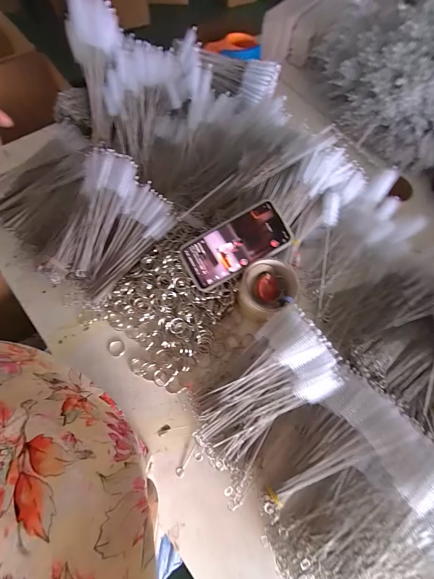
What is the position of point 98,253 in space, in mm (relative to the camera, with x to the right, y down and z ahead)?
(-197, -61, 400)

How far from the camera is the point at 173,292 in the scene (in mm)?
383

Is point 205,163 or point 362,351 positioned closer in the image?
point 362,351

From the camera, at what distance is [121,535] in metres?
0.158

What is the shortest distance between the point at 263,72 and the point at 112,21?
0.277 m

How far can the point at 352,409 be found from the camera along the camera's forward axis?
0.301 meters

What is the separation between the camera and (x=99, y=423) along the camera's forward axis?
0.755ft

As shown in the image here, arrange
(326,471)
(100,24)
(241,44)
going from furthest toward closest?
(241,44) > (100,24) > (326,471)

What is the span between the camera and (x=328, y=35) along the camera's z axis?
1.743 feet

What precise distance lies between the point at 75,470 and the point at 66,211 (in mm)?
421

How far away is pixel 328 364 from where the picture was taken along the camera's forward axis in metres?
0.296

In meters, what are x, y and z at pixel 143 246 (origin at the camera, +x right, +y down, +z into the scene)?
(-0.122, -0.072, 0.398)

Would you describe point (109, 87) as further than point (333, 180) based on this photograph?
Yes

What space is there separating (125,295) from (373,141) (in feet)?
1.998

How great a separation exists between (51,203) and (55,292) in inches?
6.70

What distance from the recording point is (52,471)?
165mm

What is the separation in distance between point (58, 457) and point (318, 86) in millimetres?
843

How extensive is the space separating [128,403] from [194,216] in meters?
0.313

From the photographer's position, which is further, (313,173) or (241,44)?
(241,44)

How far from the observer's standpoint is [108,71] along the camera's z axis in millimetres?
424

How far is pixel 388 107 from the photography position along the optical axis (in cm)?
47.8

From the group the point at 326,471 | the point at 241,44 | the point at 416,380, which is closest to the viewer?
the point at 326,471

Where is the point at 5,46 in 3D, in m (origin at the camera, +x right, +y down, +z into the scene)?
(-0.704, -0.808, 0.799)
